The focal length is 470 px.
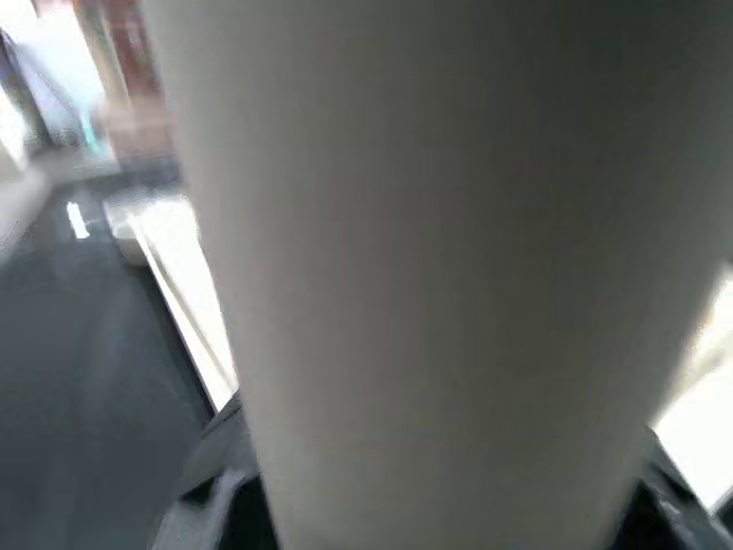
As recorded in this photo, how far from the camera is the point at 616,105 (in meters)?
0.04

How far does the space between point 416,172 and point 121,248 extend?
488 millimetres

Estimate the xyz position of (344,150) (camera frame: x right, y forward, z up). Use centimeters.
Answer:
(-0.2, 3.8, 1.0)

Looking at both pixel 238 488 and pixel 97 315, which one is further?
pixel 97 315

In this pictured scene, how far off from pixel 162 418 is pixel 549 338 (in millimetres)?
289

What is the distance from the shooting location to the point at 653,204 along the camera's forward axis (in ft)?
0.13

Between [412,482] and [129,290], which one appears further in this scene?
[129,290]

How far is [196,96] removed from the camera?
0.04 meters

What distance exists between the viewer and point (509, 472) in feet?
0.17

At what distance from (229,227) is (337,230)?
0.01 metres

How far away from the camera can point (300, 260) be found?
4.4 cm

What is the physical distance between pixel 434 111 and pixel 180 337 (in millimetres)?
344

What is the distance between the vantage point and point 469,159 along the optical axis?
3.7 cm

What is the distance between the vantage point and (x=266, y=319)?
0.05m

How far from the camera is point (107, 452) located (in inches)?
10.43

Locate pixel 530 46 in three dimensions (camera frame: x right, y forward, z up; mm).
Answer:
(12, 33, 16)

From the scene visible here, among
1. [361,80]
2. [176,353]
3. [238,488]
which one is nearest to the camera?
[361,80]

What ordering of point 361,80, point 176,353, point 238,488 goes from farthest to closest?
point 176,353
point 238,488
point 361,80

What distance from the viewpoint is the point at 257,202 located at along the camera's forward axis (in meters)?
0.04

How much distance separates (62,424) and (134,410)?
4.3 centimetres

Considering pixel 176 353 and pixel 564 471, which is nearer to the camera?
pixel 564 471

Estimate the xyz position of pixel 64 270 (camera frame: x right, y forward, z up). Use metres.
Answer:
(-0.280, 0.432, 0.001)
